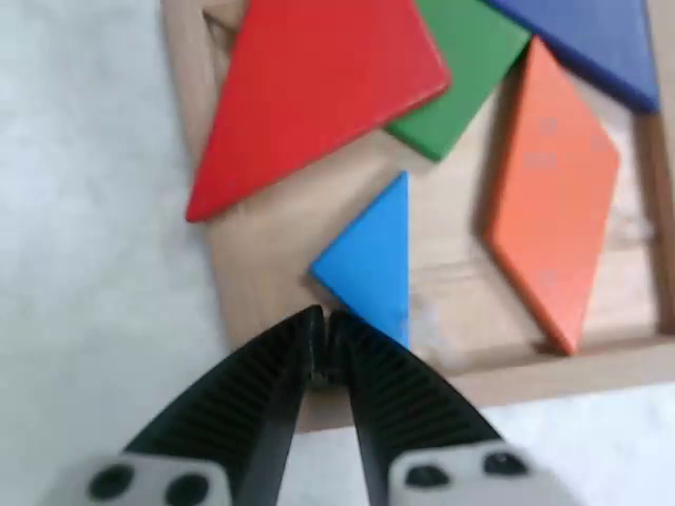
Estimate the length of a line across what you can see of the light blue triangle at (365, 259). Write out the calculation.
Actual span ≈ 2.4 cm
Opposite edges: (316, 259), (407, 259)
Apparent span = 407 − 316 = 91 px
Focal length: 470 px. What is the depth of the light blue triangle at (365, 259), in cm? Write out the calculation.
Depth = focal length × actual span ÷ apparent span = 470 × 2.4 ÷ 91 = 12.4 cm
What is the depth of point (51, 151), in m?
0.138
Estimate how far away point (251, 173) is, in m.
0.114
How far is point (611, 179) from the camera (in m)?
0.116
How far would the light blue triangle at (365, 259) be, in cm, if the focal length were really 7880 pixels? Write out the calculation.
Depth = focal length × actual span ÷ apparent span = 7880 × 2.4 ÷ 91 = 207.8 cm
